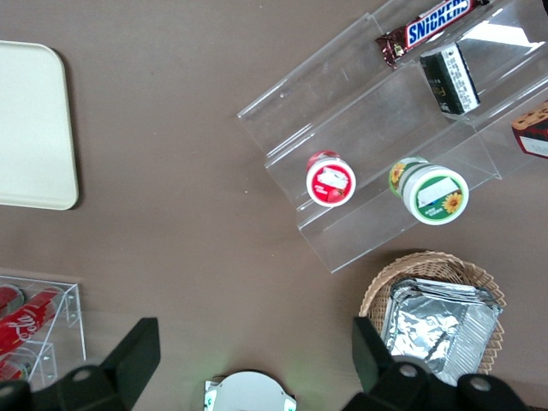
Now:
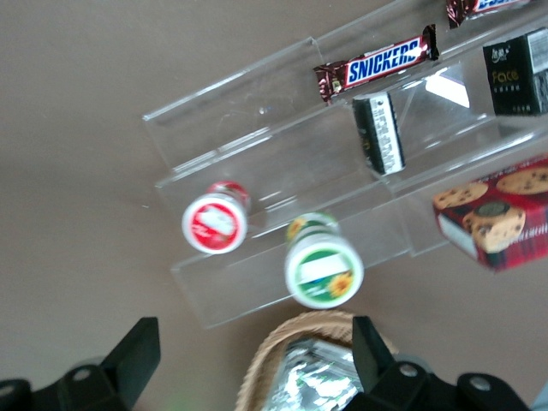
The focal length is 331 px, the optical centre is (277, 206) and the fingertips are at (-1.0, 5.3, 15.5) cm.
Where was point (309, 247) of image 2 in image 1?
[423, 177]
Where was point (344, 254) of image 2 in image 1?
[452, 177]
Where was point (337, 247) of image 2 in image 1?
[445, 172]
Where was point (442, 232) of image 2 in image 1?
[525, 150]
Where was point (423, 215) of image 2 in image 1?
[502, 142]
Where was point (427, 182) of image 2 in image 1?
[504, 112]
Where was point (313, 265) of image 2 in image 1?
[429, 190]
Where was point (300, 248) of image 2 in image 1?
[416, 179]
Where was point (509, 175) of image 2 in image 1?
out of view
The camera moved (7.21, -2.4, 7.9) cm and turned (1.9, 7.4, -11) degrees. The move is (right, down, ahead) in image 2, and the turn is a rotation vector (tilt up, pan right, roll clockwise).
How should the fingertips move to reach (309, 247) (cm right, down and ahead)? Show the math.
In image 1: (423, 177)
Lens distortion: small
Without the rotation = (423, 177) rotated by (-1.9, -7.4, 11) degrees = (376, 212)
Shift in x = 376 - 309 = 67 px
Pixels from centre = 376 - 277 = 99 px
Depth = (focal length * move right - pixels from centre * move ahead) / shift = (331 * 7.21 - 99 * 7.9) / 67 = (2386.51 - 782.1) / 67 = 1604.41 / 67 = 23.9 cm
Right of the camera = (x - centre x) * depth / focal length = (309 - 277) * 23.9 / 331 = 2.3 cm
Down from the camera = (y - centre y) * depth / focal length = (247 - 206) * 23.9 / 331 = 3.0 cm
Offset = (right, down, depth) - fingertips = (2.3, 3.0, 23.9) - (-1.0, 5.3, 15.5) = (3.3, -2.3, 8.4) cm
Between the fingers? no
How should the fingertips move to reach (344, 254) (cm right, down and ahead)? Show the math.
In image 1: (452, 177)
Lens distortion: small
Without the rotation = (452, 177) rotated by (-1.9, -7.4, 11) degrees = (402, 217)
Shift in x = 402 - 344 = 58 px
Pixels from centre = 402 - 277 = 125 px
Depth = (focal length * move right - pixels from centre * move ahead) / shift = (331 * 7.21 - 125 * 7.9) / 58 = (2386.51 - 987.5) / 58 = 1399.01 / 58 = 24.1 cm
Right of the camera = (x - centre x) * depth / focal length = (344 - 277) * 24.1 / 331 = 4.9 cm
Down from the camera = (y - centre y) * depth / focal length = (254 - 206) * 24.1 / 331 = 3.5 cm
Offset = (right, down, depth) - fingertips = (4.9, 3.5, 24.1) - (-1.0, 5.3, 15.5) = (5.9, -1.8, 8.6) cm
Between the fingers? no
